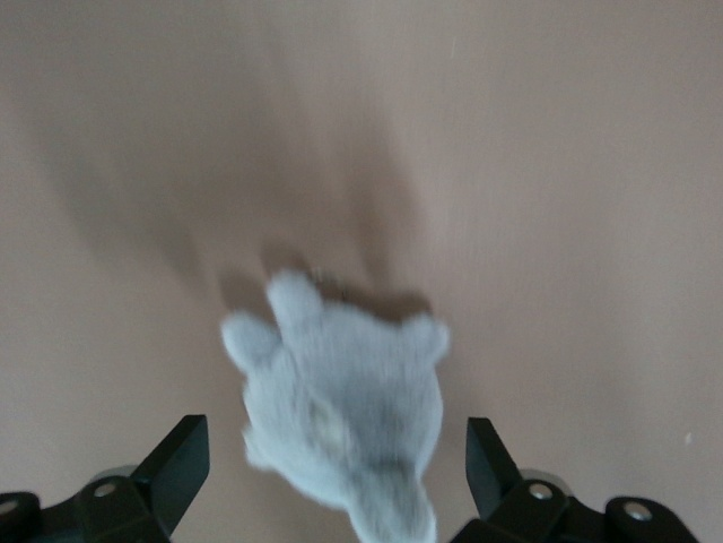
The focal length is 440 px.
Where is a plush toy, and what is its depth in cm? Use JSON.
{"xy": [342, 398], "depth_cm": 20.3}
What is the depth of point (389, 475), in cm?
20.4
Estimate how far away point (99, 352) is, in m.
0.24
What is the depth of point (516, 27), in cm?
18.7
